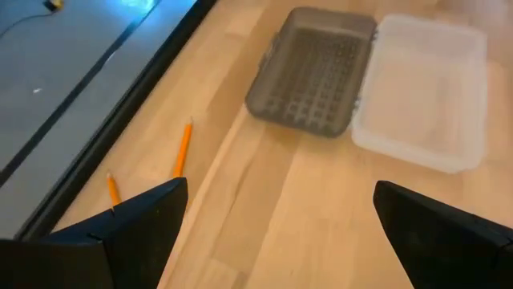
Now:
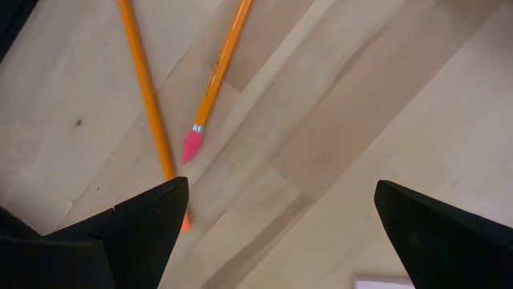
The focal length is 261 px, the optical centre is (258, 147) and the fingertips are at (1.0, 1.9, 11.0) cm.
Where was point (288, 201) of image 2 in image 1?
[231, 282]
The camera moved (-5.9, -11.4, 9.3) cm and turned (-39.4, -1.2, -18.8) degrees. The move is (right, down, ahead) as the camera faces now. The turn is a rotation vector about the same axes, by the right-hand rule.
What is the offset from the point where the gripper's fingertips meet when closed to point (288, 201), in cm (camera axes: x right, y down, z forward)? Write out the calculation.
In image 1: (231, 282)
Lens distortion: small
With the camera's turn undone = (231, 282) rotated by (39.4, 1.2, 18.8) degrees = (229, 81)
Disparity in y = 81 − 201 = -120 px
Pixels from centre = 81 − 147 = -66 px
Depth = (focal length × move down − pixels from centre × move ahead) ÷ disparity = (261 × (-11.4) − (-66) × 9.3) ÷ (-120) = (-2975.4 − (-613.8)) ÷ (-120) = -2361.6 ÷ (-120) = 19.7 cm
Right of the camera = (x − centre x) × depth ÷ focal length = (288 − 258) × 19.7 ÷ 261 = 2.3 cm
Down from the camera = (y − centre y) × depth ÷ focal length = (201 − 147) × 19.7 ÷ 261 = 4.1 cm
Offset = (right, down, depth) − fingertips = (2.3, 4.1, 19.7) − (1.0, 1.9, 11.0) = (1.3, 2.2, 8.7) cm
Between the fingers? no
